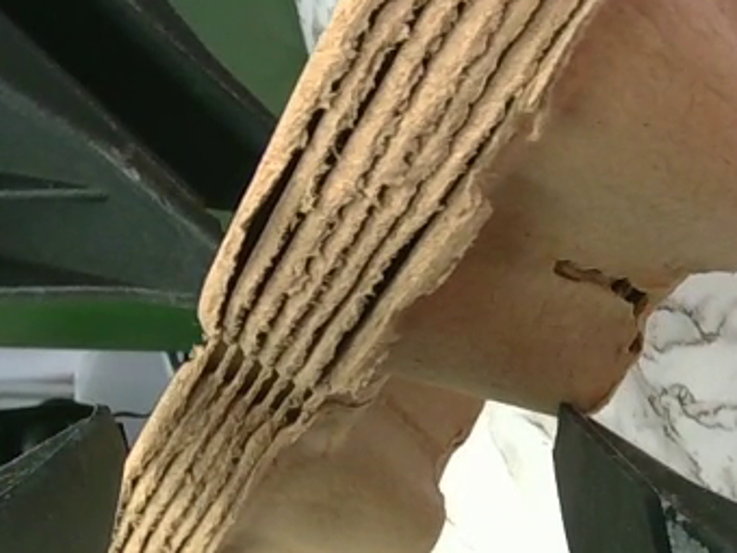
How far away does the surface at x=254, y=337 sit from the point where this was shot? 127 mm
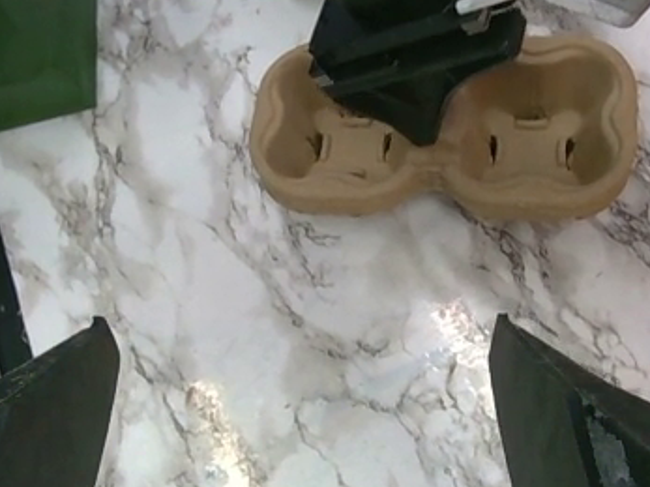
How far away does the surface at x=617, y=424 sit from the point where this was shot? 91 mm
